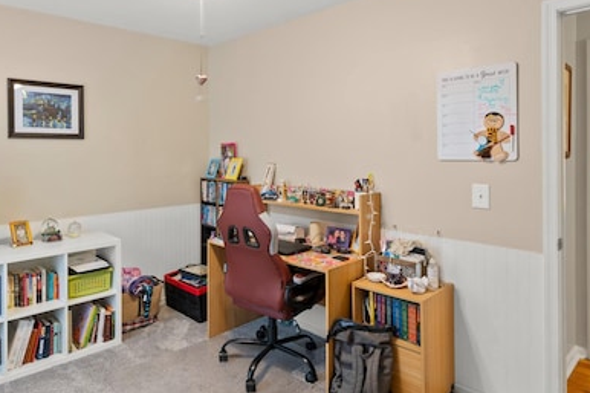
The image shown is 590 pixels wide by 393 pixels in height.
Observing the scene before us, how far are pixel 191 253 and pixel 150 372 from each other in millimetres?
1533

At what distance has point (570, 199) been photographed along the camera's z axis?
292cm

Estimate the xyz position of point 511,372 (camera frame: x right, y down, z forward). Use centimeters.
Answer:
(111, 90, 247)

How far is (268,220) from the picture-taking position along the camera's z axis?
2.47 m

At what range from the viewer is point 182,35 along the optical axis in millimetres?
3688

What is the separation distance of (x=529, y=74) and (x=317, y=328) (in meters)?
2.20

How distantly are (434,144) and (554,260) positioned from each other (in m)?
0.83

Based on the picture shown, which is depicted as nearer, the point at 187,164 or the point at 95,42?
the point at 95,42

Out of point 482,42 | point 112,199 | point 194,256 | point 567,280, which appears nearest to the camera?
point 482,42

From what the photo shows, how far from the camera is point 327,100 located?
3.13 metres

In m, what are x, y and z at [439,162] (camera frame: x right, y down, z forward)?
(0.83, -0.21, 2.62)

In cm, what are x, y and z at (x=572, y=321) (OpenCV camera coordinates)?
(178, 80, 309)

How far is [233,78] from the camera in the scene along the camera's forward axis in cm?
385

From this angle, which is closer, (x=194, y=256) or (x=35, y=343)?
(x=35, y=343)

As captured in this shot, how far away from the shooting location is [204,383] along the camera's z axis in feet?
8.60

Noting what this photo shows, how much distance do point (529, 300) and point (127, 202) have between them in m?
2.95

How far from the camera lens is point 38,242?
2.86 m

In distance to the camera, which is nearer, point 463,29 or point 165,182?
point 463,29

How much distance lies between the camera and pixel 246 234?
8.51ft

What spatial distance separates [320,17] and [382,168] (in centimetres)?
122

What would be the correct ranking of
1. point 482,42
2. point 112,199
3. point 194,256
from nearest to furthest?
1. point 482,42
2. point 112,199
3. point 194,256

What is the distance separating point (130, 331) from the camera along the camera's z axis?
3260 millimetres

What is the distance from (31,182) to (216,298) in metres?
1.63
